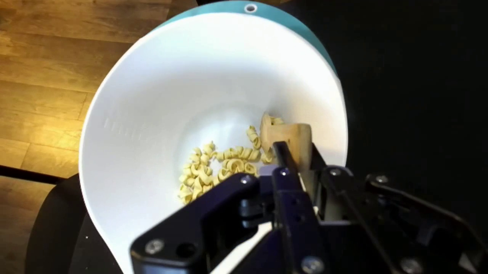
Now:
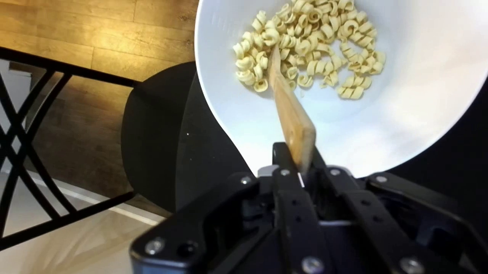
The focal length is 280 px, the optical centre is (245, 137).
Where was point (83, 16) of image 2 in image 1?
[26, 114]
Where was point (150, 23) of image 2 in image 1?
hidden
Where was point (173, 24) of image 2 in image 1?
hidden
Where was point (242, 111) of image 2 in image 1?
[131, 211]
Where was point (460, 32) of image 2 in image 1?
[317, 138]
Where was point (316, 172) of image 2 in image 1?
on the gripper
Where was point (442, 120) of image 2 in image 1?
hidden
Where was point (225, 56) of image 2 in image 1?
[118, 156]
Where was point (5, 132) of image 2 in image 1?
out of view
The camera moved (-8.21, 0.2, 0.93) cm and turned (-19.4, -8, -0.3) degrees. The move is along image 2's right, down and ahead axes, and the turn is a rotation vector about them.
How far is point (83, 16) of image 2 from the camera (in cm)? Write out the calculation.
Same point in image 1: (26, 114)
Lens distortion: small
Corrected for the turn = (26, 114) rotated by (19.4, 8, 0.3) degrees = (68, 18)
Shift in x = 68 - 83 = -15 px
Pixels from centre = 68 - 245 = -177 px
Depth = (focal length * move right - pixels from centre * move ahead) / shift = (280 * (-8.21) - (-177) * 0.93) / (-15) = (-2298.8 - (-164.61)) / (-15) = -2134.19 / (-15) = 142.3 cm
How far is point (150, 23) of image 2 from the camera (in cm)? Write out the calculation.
Same point in image 1: hidden, so can't triangulate
Depth ≈ 133.3 cm
